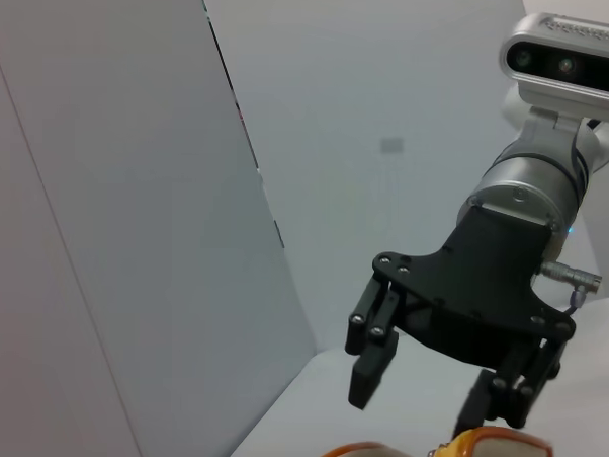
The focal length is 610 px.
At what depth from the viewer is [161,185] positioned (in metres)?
0.69

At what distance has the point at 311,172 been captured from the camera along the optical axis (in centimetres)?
88.4

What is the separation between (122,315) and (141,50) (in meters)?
0.33

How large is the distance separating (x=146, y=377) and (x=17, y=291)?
6.17 inches

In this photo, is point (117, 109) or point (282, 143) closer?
point (117, 109)

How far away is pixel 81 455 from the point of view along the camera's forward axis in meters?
0.49

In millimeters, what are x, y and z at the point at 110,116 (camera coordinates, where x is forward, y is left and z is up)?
(648, 203, 118)

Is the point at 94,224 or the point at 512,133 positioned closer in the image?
the point at 94,224

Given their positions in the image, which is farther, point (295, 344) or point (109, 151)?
point (295, 344)

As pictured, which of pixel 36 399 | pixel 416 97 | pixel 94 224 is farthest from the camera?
pixel 416 97

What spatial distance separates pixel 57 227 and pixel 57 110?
0.387 ft

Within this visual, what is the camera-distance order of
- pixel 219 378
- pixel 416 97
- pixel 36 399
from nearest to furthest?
1. pixel 36 399
2. pixel 219 378
3. pixel 416 97

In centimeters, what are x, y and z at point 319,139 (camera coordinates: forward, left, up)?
(87.0, -2.1, 12.6)

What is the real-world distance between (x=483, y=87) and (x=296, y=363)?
1.446ft

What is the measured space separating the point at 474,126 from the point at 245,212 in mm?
322

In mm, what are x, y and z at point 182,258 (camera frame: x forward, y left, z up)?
(689, 137, -34)

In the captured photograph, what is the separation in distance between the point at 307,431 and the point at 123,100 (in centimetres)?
40.9

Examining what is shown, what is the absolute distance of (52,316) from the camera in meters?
0.51

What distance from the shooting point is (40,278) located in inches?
20.02

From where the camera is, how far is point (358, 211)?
2.856ft

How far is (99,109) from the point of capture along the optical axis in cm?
63.4

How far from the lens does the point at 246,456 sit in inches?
25.54

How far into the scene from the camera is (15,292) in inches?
19.01
